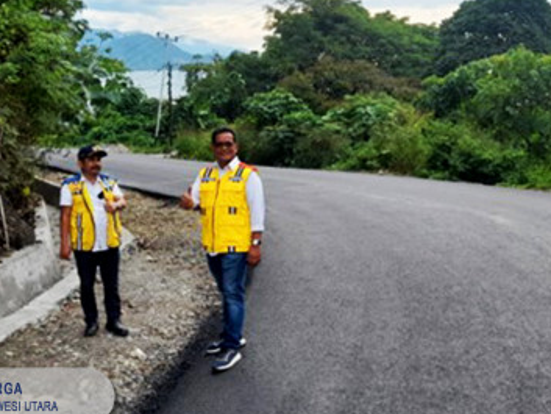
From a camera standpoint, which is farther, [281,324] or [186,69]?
[186,69]

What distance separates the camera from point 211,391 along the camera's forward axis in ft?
15.1

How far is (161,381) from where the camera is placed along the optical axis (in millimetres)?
4833

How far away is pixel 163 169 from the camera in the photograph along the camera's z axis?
2437 cm

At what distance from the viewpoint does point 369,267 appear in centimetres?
793

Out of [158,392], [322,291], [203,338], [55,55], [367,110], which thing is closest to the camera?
[158,392]

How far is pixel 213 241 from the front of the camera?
5.09 m

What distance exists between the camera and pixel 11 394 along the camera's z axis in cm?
456

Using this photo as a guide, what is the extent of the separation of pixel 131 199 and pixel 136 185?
2.38 m

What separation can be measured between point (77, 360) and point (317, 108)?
32437mm

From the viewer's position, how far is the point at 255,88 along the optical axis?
4635 cm

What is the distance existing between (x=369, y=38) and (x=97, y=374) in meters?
47.5

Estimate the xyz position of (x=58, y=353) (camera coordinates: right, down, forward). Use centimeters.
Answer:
(-180, 122, 531)

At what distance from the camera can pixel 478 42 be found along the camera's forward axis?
149 ft

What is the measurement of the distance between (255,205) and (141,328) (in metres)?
1.84

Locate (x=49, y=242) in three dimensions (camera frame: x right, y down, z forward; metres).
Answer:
(-2.83, 0.45, 7.93)

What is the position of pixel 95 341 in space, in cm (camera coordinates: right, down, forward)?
(-157, 117, 559)

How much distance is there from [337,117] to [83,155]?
26.6 meters

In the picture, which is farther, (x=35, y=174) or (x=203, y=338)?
(x=35, y=174)

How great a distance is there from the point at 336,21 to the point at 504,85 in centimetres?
2995

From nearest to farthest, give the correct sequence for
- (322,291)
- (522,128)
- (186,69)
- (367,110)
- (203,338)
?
(203,338), (322,291), (522,128), (367,110), (186,69)

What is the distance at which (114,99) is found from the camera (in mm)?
10542

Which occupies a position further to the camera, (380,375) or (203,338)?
(203,338)
